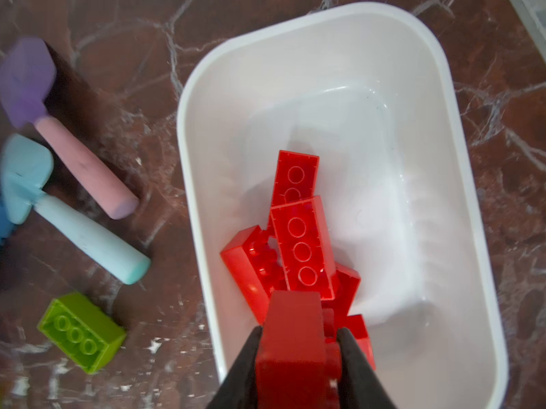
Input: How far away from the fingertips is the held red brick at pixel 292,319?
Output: 2.2 cm, roughly.
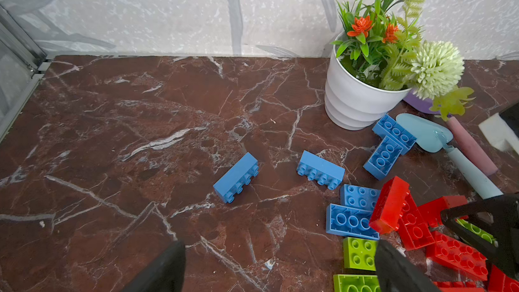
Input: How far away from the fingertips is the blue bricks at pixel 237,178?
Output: 19.5 cm, roughly.
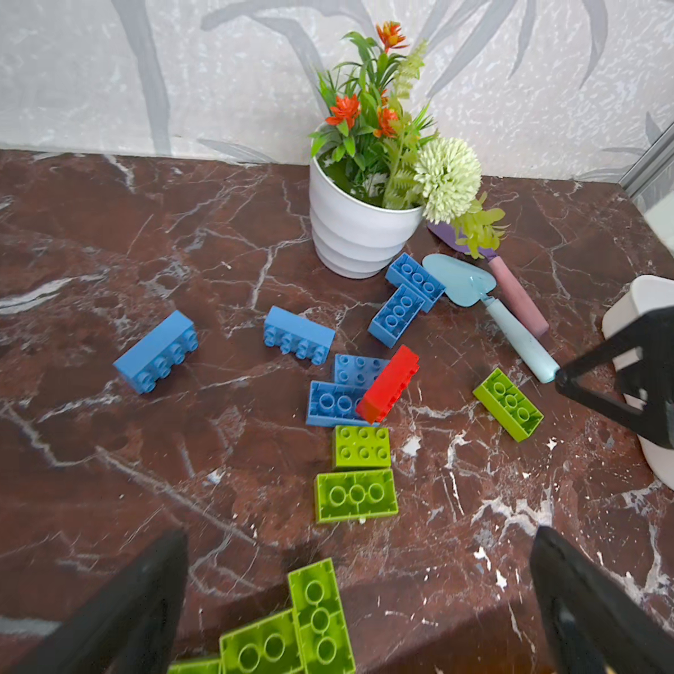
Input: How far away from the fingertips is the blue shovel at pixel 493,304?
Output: 38.5 cm, roughly.
